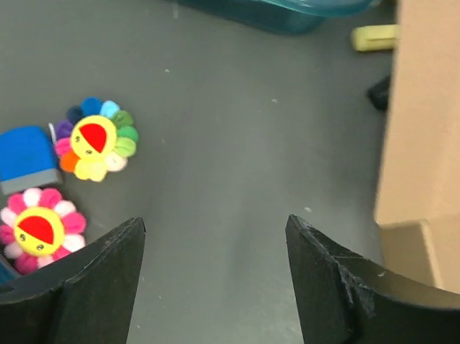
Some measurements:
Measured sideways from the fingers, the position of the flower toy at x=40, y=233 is 13.6 cm to the left.
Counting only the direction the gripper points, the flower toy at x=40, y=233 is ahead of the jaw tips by 5.9 cm.
